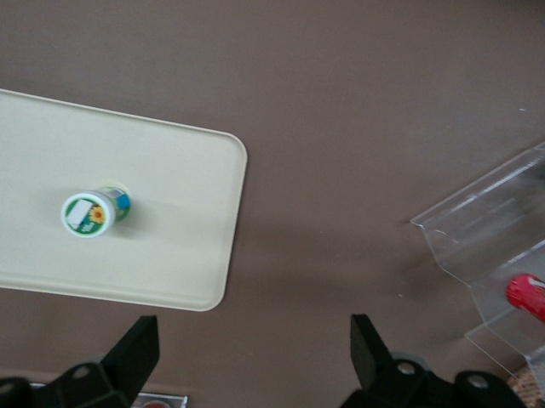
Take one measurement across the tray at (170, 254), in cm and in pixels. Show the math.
Actual span ≈ 27.0 cm
Edge pixels: (102, 299), (125, 114)
Apparent span = √((125 - 102)² + (299 - 114)²) = 186 px
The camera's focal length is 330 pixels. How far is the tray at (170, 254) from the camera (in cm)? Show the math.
Depth = focal length × actual span / apparent span = 330 × 27.0 / 186 = 47.9 cm
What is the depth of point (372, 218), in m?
0.510
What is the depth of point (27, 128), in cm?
43.3
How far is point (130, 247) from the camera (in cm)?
47.4
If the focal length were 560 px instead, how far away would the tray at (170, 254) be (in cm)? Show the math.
Depth = focal length × actual span / apparent span = 560 × 27.0 / 186 = 81.3 cm
